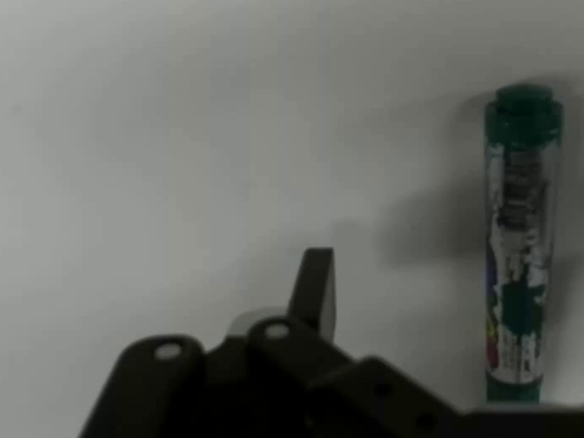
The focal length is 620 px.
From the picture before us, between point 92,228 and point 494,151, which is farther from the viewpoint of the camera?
point 92,228

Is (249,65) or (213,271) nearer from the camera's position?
(249,65)

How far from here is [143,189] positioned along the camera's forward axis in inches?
7.37

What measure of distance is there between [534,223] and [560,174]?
2.2cm

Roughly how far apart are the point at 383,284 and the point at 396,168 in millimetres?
38

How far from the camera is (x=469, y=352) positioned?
19.4 cm

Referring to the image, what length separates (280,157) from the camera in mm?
176

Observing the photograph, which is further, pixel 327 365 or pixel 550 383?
pixel 550 383

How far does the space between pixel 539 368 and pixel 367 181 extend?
0.247 feet

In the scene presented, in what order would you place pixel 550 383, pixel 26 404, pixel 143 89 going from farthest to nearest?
pixel 26 404 → pixel 550 383 → pixel 143 89

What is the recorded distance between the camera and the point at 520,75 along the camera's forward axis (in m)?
0.155

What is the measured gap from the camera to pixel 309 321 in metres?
0.127

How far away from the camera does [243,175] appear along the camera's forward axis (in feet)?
0.591

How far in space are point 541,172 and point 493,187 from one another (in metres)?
0.013

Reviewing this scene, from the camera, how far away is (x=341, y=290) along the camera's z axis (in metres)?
0.191

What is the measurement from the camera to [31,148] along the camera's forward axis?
0.613 ft

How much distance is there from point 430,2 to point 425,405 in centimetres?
10.5

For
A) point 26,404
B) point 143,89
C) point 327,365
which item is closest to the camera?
point 327,365

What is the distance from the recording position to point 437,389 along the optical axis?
202mm

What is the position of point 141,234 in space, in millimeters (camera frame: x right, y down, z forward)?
(-44, 4, 194)

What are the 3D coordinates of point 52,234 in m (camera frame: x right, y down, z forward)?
(-0.071, 0.004, 0.198)

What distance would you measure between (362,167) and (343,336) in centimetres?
5.8

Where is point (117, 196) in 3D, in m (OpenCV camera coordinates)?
(-0.050, -0.007, 0.189)
